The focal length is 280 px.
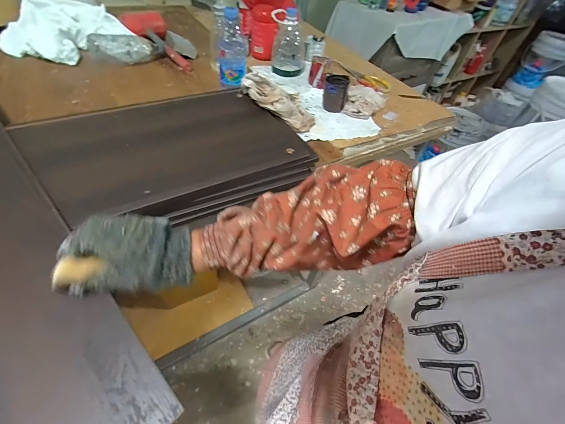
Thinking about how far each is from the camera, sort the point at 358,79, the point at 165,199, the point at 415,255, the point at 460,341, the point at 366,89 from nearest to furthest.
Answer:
the point at 460,341
the point at 415,255
the point at 165,199
the point at 366,89
the point at 358,79

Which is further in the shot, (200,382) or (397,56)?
(397,56)

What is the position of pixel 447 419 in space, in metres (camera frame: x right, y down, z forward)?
(0.097, 0.122, 0.162)

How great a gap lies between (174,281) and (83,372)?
110 millimetres

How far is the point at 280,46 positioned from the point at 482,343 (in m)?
0.91

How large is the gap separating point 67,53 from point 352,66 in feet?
2.85

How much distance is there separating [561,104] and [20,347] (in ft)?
7.15

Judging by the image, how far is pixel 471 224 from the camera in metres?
0.20

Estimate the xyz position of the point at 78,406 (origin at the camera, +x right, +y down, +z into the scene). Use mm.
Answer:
(-178, 170, 241)

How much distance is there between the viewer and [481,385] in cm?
15.6

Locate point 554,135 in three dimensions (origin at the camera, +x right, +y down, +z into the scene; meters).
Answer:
(0.181, -0.051, 0.184)

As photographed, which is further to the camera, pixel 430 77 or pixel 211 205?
pixel 430 77

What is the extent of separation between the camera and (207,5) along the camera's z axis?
114.1 cm

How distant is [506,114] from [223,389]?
2.37 m

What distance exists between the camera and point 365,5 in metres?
1.48

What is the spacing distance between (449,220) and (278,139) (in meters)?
0.39

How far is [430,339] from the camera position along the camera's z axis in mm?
186

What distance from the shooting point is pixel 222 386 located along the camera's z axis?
3.500 feet

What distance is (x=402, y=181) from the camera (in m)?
0.26

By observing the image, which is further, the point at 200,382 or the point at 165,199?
the point at 200,382

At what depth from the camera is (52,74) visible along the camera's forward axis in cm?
71.7

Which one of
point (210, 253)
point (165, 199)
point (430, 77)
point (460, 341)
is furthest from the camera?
point (430, 77)

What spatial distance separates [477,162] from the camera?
212 mm
